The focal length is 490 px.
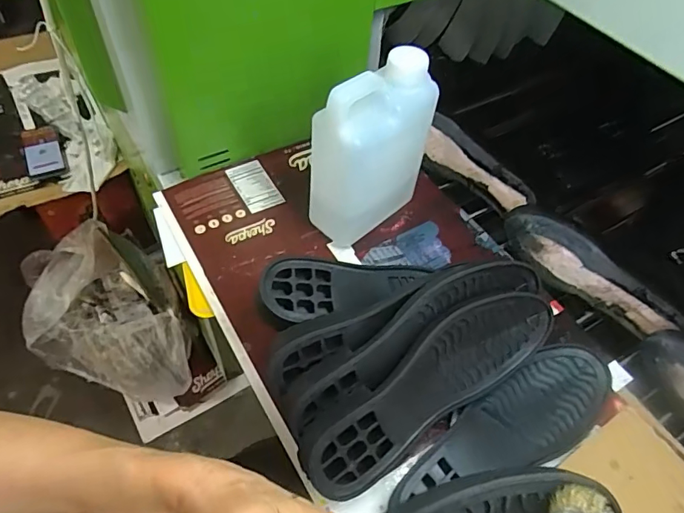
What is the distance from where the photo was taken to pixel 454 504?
218 millimetres

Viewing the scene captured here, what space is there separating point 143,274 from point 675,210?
1045 mm

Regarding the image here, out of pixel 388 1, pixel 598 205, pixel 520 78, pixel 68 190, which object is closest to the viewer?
pixel 388 1

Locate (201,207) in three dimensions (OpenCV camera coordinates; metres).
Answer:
(-0.169, -0.059, 0.584)

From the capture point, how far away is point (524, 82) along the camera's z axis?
889mm

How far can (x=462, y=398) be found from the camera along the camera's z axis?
1.394ft

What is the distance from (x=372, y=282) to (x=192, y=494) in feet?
0.823

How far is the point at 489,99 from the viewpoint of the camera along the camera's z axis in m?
0.860

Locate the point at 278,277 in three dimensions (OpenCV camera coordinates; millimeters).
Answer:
(-57, 19, 436)

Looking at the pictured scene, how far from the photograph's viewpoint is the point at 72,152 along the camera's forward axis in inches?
43.51

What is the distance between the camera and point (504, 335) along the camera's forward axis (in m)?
0.439

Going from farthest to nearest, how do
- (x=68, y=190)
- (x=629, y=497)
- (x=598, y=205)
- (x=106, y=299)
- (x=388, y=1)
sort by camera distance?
(x=106, y=299) > (x=68, y=190) > (x=598, y=205) > (x=388, y=1) > (x=629, y=497)

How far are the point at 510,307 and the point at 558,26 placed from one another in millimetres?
670

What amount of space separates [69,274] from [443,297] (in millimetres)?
930

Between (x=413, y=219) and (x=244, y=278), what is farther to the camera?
(x=413, y=219)

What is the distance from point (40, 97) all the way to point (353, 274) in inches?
45.53

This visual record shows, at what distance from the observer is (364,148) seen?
46.0cm

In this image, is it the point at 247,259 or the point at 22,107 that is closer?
the point at 247,259

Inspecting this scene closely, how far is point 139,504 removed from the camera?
27.7 centimetres

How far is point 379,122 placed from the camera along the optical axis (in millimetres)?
453

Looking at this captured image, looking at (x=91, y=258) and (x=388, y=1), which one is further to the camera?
(x=91, y=258)

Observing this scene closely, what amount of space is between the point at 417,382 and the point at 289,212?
0.284 meters

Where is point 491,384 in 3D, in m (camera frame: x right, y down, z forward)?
(0.135, 0.116, 0.438)
